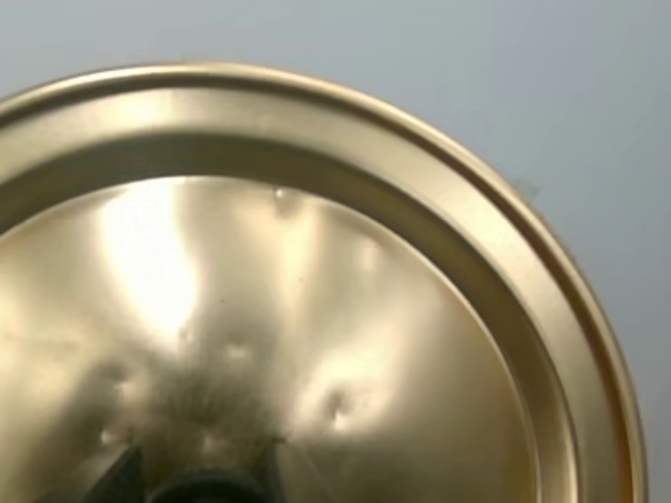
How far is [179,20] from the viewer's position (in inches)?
11.65

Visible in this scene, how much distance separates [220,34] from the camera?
0.992 feet

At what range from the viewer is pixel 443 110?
341 millimetres

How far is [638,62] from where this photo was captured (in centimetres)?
36.5

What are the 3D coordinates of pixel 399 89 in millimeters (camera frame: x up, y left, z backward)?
(75, -29, -332)

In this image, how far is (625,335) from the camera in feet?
1.363

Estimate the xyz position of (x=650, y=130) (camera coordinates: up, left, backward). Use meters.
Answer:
(0.063, -0.164, -0.378)

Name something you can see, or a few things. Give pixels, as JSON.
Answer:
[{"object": "round gold lid", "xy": [197, 278]}]

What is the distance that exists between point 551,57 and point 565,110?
0.091 feet

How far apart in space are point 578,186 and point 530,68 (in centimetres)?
6.9

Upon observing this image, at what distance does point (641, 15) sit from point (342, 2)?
0.503 feet

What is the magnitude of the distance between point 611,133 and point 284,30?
7.06 inches

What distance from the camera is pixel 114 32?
29.0cm

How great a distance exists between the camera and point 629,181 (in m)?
0.383

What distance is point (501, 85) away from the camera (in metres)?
0.346
